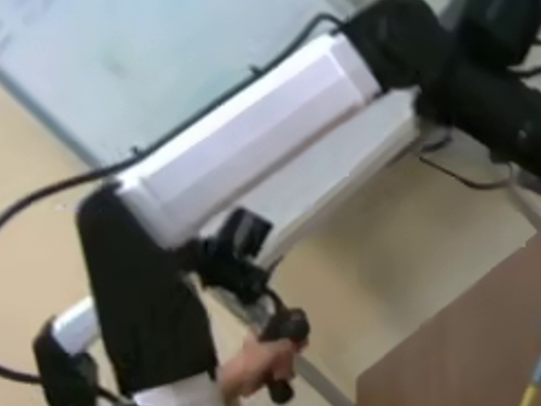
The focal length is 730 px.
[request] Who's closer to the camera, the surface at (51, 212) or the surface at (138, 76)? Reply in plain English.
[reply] That would be the surface at (138, 76).
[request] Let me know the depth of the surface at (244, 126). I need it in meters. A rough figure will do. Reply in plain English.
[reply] I'd estimate 0.5 m.
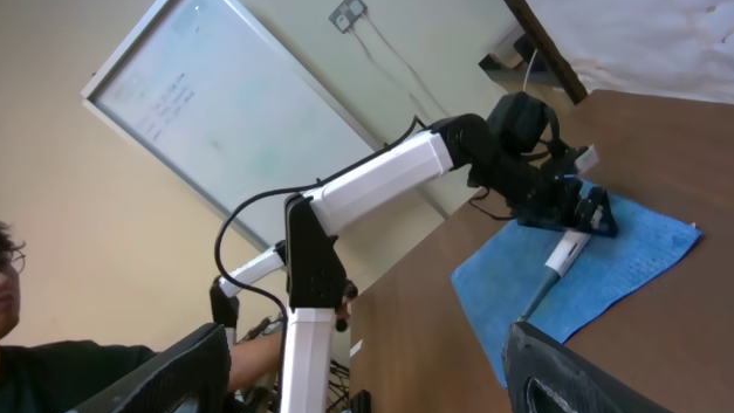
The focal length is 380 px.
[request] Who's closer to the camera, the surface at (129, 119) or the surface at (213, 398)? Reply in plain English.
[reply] That would be the surface at (213, 398).
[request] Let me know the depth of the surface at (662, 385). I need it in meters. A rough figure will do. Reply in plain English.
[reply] I'd estimate 0.4 m.
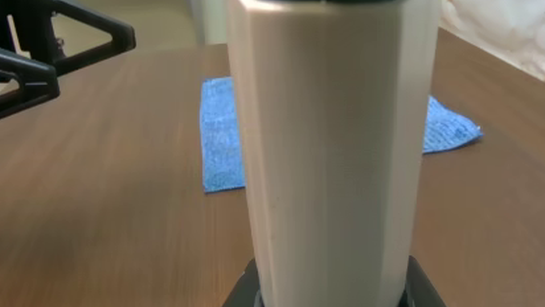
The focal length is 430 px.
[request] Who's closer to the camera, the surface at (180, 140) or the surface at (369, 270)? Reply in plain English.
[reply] That would be the surface at (369, 270).
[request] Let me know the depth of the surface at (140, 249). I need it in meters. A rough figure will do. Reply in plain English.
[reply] I'd estimate 0.4 m.
